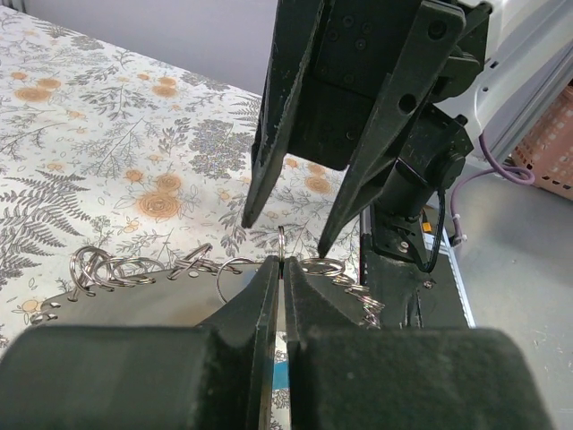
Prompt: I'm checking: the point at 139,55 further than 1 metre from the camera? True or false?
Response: False.

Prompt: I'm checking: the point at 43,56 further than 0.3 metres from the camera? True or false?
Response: True.

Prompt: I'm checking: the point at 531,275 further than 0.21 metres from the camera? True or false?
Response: True.

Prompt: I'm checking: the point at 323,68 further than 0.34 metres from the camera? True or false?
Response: False.

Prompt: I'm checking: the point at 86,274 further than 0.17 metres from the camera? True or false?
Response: True.

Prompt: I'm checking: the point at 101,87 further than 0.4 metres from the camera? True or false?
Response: True.

